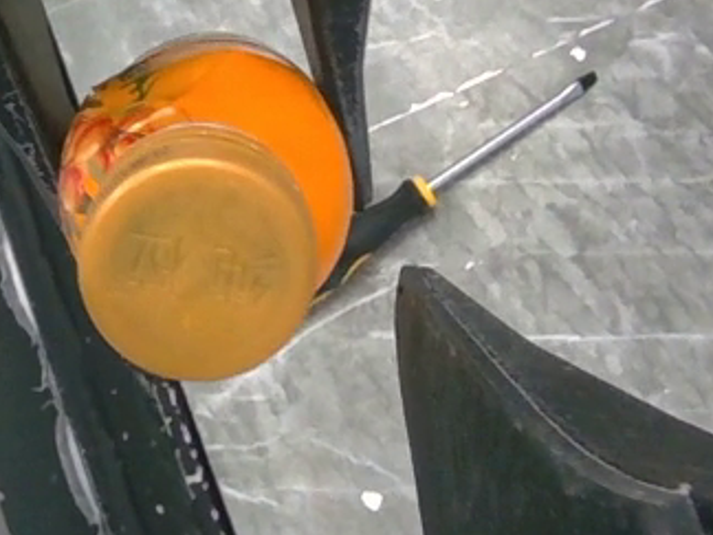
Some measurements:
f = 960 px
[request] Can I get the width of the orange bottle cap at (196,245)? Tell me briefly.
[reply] The span of the orange bottle cap at (196,245) from edge to edge is 0.039 meters.
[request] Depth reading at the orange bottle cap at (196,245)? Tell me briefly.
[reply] Looking through the camera, the orange bottle cap at (196,245) is about 0.156 meters away.
